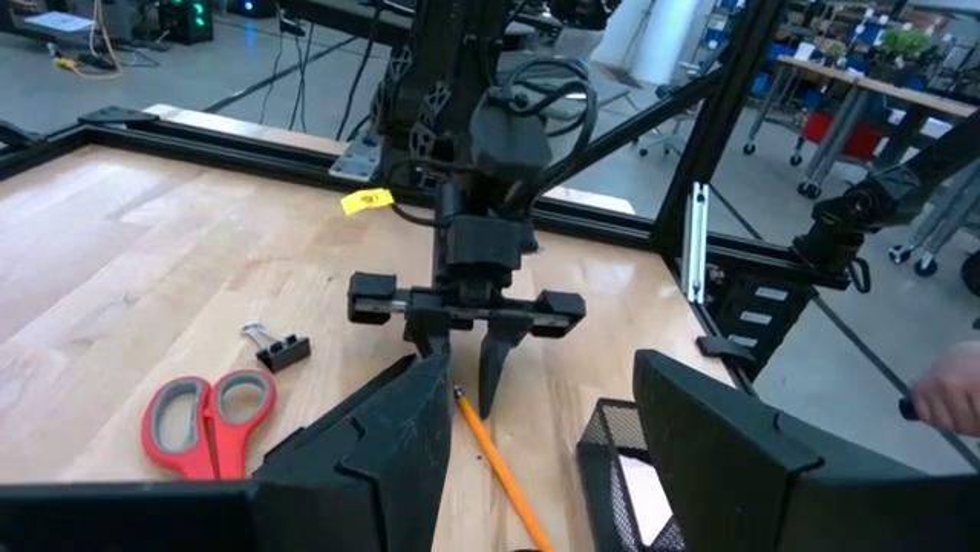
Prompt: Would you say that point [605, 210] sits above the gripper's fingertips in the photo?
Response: Yes

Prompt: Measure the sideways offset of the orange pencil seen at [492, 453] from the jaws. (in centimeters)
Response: left 1.2

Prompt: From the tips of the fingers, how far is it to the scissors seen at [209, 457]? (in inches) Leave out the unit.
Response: 9.7

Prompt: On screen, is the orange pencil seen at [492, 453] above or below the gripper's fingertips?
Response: Below

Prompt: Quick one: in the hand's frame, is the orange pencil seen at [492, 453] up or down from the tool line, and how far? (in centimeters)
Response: down 16.4

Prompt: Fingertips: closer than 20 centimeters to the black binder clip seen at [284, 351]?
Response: No

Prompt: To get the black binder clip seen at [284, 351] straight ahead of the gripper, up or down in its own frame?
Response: down

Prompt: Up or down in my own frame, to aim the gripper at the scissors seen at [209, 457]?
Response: down

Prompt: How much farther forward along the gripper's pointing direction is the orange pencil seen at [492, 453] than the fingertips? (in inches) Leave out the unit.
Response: 6.8

